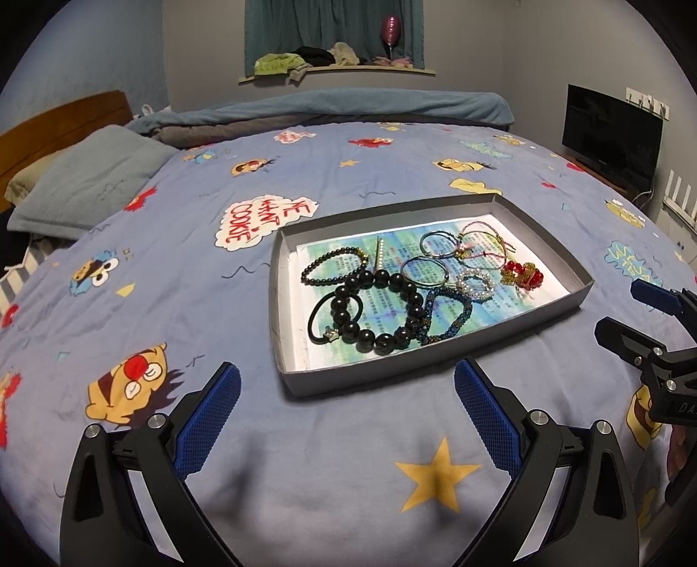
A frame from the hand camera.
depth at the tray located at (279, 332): 7.7 inches.
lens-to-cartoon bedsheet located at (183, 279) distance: 10.9 inches.
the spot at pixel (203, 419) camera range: 2.9 inches.
